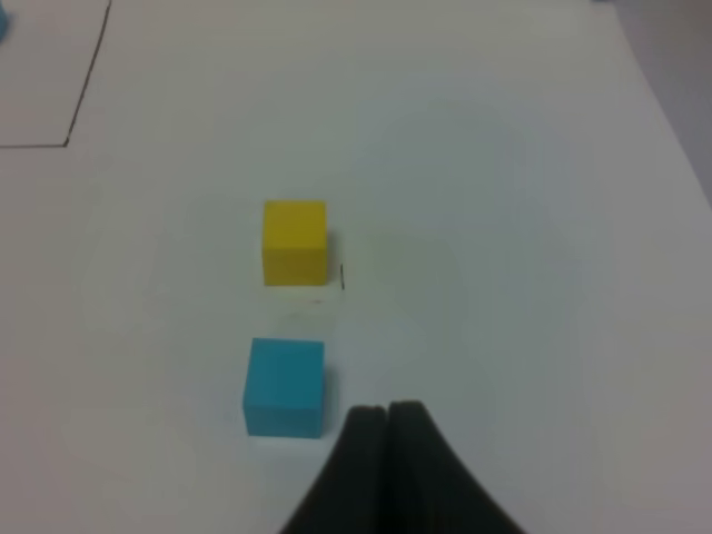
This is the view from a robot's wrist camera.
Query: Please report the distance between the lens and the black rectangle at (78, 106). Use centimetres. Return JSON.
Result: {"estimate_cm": 53.7}
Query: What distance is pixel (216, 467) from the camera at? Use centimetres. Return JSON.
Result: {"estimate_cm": 36.0}
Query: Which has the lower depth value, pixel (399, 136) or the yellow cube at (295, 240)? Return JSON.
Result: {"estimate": "yellow cube at (295, 240)"}
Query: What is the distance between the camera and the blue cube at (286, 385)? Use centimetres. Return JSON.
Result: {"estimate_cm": 35.1}
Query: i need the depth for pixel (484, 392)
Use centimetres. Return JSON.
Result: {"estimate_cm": 39.6}
